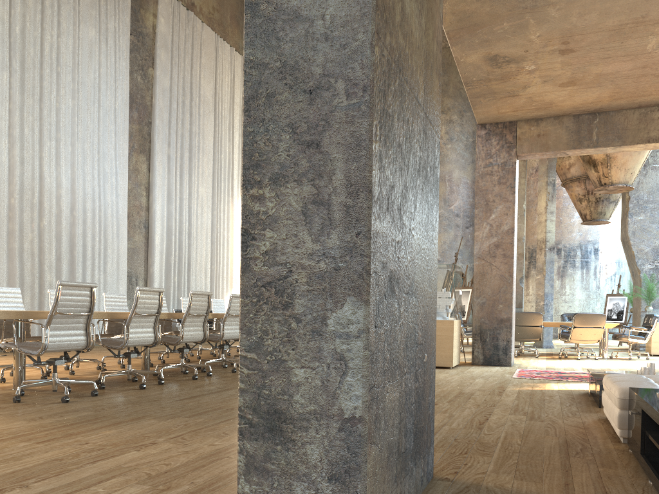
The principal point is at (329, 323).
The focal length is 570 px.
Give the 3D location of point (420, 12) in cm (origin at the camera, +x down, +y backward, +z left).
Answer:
(-124, -226, -36)

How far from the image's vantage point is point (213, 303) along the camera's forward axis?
1036 centimetres

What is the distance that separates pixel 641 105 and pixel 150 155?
10508 millimetres

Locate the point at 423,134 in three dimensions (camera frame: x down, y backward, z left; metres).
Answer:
(-0.79, -2.36, -0.39)

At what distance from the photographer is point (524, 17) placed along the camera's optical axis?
18.9 ft

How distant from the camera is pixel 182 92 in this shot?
14.7 meters

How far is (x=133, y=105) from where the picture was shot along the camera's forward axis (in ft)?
43.2

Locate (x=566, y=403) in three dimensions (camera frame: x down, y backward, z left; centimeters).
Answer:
(73, -517, -216)

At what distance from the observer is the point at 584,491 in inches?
100

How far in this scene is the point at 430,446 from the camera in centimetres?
265

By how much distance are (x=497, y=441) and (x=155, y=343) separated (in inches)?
152

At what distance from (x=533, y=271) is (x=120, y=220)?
15.3m

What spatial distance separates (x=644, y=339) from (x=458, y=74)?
15.9 metres

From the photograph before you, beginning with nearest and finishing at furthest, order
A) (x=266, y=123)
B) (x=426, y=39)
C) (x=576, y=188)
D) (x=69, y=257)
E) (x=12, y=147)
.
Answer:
(x=266, y=123), (x=426, y=39), (x=12, y=147), (x=69, y=257), (x=576, y=188)

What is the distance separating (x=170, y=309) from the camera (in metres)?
14.3

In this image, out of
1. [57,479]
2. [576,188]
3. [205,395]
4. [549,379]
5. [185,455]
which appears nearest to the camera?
[57,479]

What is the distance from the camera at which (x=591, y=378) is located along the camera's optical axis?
228 inches

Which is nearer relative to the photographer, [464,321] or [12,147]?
[12,147]

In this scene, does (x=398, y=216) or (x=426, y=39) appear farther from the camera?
(x=426, y=39)

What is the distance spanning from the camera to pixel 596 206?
1657 cm

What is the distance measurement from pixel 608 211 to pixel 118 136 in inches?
533

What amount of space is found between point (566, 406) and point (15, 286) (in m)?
9.32

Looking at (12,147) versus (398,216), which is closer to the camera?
(398,216)
